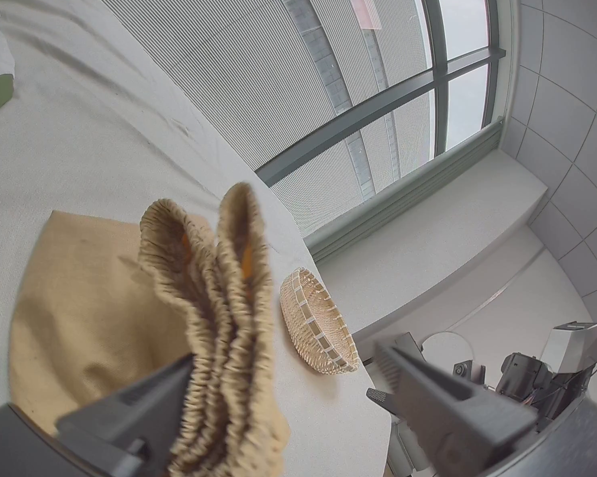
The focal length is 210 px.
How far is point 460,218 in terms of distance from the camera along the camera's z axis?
1.761 metres

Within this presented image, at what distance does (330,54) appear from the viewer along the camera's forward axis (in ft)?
3.116

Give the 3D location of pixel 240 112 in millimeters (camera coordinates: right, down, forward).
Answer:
(-322, -708, 1030)

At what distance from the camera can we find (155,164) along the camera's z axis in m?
0.295

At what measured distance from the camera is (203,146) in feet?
1.884

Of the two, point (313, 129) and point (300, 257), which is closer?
point (300, 257)

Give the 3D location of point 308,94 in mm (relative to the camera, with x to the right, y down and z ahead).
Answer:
(66, -873, 1109)

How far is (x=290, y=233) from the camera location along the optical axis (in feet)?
3.445

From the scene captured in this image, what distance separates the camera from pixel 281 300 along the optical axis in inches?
16.45

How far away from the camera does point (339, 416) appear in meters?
0.354

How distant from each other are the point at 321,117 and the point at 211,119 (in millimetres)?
702

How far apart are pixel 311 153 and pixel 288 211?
448 millimetres

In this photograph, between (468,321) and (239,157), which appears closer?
(239,157)

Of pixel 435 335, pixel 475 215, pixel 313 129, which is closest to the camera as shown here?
pixel 313 129

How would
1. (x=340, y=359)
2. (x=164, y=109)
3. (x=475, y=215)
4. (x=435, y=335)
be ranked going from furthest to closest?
(x=435, y=335), (x=475, y=215), (x=164, y=109), (x=340, y=359)

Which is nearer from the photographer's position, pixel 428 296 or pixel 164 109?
pixel 164 109

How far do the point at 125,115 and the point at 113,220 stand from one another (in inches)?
9.83

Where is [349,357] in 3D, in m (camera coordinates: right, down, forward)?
(0.132, 0.301, 0.476)

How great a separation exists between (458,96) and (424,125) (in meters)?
0.438

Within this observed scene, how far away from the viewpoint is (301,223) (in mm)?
1768

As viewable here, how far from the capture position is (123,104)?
266mm

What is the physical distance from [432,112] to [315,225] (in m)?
1.423

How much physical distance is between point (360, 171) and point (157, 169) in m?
1.543
